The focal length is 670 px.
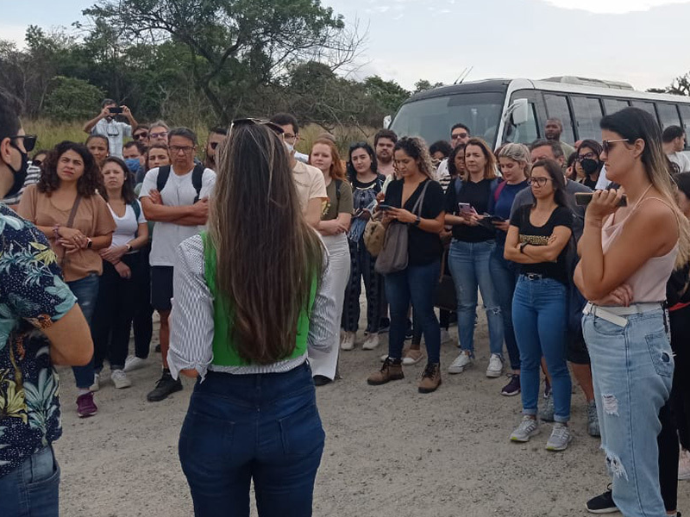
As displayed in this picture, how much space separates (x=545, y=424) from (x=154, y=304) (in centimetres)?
316

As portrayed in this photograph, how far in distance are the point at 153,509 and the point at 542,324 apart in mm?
2575

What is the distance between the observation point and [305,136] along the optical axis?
16.3 meters

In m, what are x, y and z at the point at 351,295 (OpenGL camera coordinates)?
(0.06, -0.37, -6.59)

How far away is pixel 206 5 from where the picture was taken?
20796 mm

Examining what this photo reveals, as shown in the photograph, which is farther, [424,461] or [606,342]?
[424,461]

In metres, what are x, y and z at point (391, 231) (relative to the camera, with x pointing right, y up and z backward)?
(0.38, 0.22, -5.52)

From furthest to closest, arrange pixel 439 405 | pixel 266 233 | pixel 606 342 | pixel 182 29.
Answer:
pixel 182 29, pixel 439 405, pixel 606 342, pixel 266 233

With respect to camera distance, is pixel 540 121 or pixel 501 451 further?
pixel 540 121

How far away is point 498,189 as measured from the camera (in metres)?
5.58

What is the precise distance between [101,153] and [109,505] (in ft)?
12.4

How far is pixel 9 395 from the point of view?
68.7 inches

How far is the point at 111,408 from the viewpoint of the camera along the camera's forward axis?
5373 mm

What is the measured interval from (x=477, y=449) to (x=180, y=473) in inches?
74.9

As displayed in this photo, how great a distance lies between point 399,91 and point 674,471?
34.1 m

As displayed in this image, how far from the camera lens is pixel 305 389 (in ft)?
7.26

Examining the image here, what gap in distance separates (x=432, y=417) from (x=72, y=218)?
309 cm

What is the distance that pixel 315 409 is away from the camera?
88.2 inches

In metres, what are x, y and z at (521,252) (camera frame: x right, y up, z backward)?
(1.15, 0.04, -4.42)

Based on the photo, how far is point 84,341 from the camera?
6.05 feet

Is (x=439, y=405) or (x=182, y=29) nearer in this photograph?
(x=439, y=405)

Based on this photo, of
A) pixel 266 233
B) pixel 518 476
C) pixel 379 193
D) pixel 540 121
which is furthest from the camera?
pixel 540 121

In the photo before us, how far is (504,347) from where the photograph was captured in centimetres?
668
